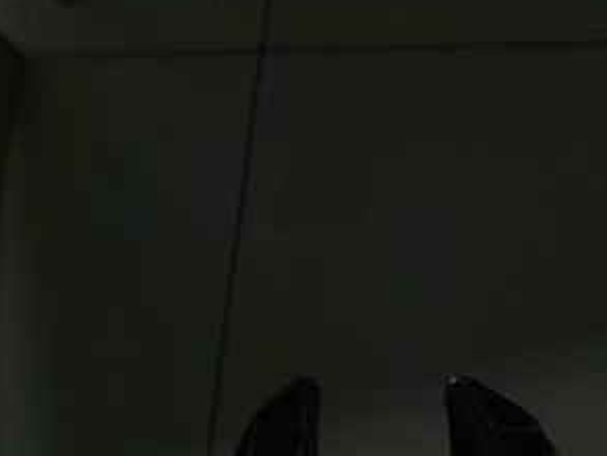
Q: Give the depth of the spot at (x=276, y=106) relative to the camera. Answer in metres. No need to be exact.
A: 0.83
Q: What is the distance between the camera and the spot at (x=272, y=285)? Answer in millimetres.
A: 782
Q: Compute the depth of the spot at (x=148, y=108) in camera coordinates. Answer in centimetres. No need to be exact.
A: 87
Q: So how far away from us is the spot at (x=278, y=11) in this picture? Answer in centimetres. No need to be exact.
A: 86
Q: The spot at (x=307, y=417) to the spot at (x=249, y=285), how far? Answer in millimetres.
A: 690
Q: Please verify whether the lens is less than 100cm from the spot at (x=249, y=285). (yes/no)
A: Yes.
